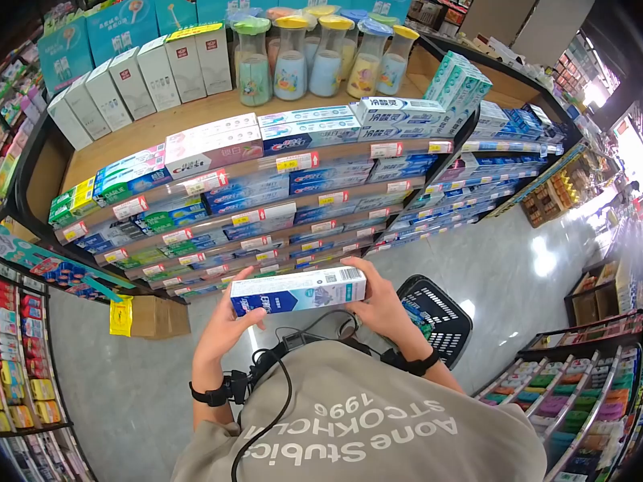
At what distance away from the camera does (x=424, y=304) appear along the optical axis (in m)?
1.49

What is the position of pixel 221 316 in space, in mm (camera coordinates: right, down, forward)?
(-163, 123, 366)

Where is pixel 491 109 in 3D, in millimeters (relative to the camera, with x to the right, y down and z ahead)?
(528, -409, 551)

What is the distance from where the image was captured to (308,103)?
1.838ft

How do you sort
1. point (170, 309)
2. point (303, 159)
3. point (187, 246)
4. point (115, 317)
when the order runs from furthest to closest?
1. point (170, 309)
2. point (115, 317)
3. point (187, 246)
4. point (303, 159)

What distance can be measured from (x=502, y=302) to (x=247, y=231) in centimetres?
213.7

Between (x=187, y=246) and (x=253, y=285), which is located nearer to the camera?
(x=253, y=285)

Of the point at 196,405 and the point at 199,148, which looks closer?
the point at 196,405

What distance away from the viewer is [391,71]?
550mm

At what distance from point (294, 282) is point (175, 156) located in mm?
335

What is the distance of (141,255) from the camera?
0.68 meters

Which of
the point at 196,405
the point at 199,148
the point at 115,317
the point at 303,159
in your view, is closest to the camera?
the point at 196,405

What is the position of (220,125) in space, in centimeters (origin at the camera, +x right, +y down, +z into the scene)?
(-20.7, -24.0, 44.2)

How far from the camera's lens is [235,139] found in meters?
0.43

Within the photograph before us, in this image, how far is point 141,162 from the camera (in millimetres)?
400

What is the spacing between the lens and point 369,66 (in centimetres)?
50.3

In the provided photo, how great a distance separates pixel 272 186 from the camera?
0.61 m

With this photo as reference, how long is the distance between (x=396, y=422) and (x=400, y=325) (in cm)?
17.3

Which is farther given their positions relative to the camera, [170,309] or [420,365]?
[170,309]

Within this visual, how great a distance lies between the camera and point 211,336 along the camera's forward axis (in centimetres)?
34.5

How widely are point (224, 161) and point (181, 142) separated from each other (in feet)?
0.34

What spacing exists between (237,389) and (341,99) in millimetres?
708

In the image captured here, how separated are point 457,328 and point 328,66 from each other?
1.41m
